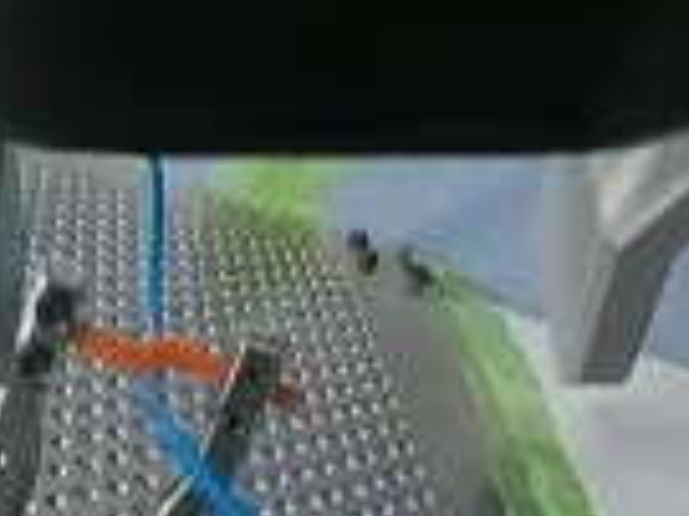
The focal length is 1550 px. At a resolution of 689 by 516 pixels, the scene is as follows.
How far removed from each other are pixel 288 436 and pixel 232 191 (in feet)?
0.976

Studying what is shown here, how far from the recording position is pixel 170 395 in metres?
0.576

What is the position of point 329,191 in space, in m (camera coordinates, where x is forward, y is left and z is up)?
(0.895, 0.009, 0.038)

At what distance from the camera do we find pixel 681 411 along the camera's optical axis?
812 mm

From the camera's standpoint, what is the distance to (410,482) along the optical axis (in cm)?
58.6

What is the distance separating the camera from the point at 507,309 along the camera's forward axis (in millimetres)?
874

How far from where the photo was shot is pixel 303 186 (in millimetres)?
879

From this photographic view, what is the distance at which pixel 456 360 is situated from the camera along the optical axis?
73.9cm

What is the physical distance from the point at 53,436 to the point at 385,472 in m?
0.137

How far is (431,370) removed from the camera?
710mm

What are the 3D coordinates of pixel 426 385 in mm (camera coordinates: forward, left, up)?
(689, -36, -56)

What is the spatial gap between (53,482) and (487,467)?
20.8cm

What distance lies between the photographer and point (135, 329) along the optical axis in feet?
2.043

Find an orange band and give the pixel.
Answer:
(176, 360)

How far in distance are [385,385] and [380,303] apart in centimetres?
10.8
